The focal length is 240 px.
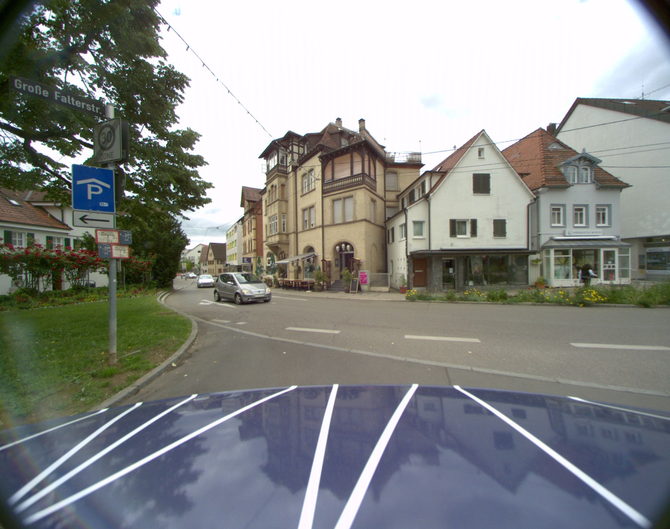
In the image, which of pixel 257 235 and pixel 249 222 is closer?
pixel 257 235

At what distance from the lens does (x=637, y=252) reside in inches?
674

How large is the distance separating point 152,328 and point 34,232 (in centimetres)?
2245

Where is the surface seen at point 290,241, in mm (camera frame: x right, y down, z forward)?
(-4613, -2538, 23498)

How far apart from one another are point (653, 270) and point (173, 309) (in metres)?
30.7

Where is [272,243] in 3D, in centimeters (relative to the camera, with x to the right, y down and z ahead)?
(-658, -239, 2426)

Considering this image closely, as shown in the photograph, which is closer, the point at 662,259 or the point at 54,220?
the point at 662,259

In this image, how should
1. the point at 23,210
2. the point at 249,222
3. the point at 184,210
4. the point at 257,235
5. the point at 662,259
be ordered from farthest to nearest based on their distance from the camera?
the point at 249,222, the point at 257,235, the point at 23,210, the point at 662,259, the point at 184,210

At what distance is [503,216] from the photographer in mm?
15003

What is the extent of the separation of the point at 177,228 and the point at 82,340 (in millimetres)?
17229

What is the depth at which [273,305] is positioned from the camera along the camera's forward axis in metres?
11.7

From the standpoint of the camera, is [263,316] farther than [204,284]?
No

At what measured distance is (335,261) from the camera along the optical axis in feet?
63.0

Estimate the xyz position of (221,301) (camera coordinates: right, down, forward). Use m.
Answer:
(-6.72, 1.99, 13.75)

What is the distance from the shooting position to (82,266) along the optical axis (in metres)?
13.1

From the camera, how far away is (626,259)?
17544mm

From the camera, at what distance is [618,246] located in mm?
14808

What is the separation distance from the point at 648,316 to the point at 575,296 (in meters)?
2.19

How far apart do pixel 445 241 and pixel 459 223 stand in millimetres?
1696

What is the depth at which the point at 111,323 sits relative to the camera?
655 cm

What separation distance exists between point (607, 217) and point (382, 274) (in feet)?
50.0

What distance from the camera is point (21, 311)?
8657 mm

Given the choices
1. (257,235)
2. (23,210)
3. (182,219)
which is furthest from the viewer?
(257,235)
